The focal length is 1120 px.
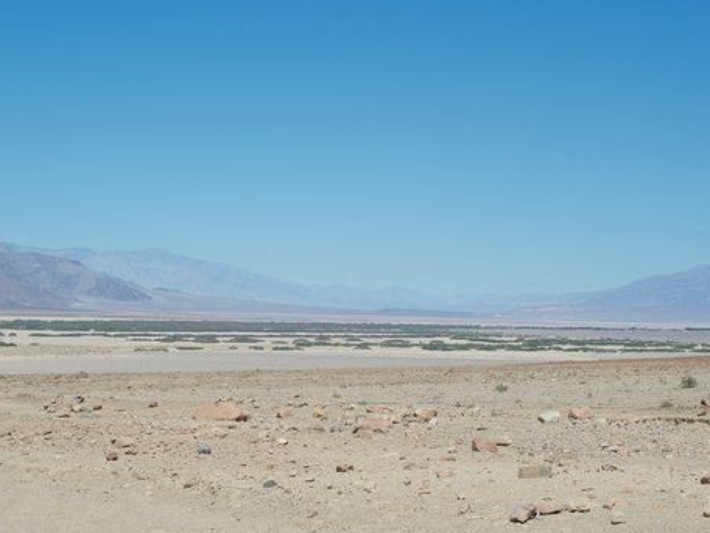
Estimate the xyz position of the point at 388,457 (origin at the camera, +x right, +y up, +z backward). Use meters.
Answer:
(0.47, -2.73, -16.00)

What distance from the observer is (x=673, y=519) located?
11.5 metres

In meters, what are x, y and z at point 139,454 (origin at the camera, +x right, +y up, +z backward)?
(-3.30, -2.88, -16.97)

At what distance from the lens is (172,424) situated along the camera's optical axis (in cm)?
2018

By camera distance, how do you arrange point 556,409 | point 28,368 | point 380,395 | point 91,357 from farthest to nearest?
1. point 91,357
2. point 28,368
3. point 380,395
4. point 556,409

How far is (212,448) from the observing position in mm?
16963

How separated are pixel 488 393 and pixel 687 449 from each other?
11.7 m

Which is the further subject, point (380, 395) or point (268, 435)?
point (380, 395)

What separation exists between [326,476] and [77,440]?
5725 mm

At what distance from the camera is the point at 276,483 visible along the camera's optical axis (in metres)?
14.1

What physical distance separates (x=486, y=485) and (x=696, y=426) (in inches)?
270

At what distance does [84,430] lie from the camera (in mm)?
19502

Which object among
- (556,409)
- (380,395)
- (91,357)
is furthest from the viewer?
(91,357)

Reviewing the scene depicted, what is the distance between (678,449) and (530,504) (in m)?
4.84

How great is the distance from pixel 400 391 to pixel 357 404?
434cm

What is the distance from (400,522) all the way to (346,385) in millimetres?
19138

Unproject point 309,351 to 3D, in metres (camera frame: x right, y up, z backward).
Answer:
(-2.55, -4.71, -61.94)

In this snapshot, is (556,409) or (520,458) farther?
(556,409)

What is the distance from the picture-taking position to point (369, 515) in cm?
1247

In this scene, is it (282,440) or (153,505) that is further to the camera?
(282,440)

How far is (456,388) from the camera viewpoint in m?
29.2

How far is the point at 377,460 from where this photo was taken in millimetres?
15772

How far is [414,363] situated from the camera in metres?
49.3
